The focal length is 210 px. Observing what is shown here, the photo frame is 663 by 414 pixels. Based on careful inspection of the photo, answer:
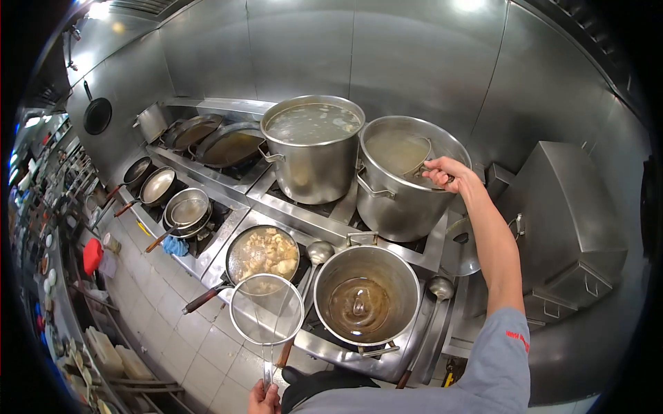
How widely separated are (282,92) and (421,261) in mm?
1009

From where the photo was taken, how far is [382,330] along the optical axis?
2.016ft

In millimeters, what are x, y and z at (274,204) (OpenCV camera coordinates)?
(-249, -19, 872)

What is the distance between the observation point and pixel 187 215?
810 mm

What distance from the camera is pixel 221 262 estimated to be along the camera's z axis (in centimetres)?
79.9

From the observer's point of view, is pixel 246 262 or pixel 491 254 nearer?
pixel 491 254

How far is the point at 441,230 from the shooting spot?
76.4cm

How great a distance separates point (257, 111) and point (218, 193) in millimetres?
497

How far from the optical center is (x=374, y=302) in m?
0.70

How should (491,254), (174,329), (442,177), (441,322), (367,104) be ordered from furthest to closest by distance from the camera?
(174,329)
(367,104)
(441,322)
(442,177)
(491,254)

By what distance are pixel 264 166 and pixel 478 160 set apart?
996 millimetres

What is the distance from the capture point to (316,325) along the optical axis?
2.154 ft

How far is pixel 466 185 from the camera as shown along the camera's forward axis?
39.0 cm

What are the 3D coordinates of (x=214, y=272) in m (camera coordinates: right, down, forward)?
(-0.501, 0.269, 0.763)

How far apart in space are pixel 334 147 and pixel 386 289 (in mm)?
539

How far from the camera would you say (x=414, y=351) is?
23.06 inches

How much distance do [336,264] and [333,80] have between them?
2.470 ft

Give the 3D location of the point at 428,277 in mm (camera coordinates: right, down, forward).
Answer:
(369, 271, 744)

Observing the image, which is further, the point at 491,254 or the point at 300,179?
the point at 300,179

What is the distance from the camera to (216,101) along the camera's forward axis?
3.616ft

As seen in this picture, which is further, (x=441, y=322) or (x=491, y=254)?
(x=441, y=322)

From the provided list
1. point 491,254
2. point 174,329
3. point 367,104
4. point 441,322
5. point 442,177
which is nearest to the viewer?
point 491,254

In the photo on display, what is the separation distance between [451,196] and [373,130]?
32.9cm
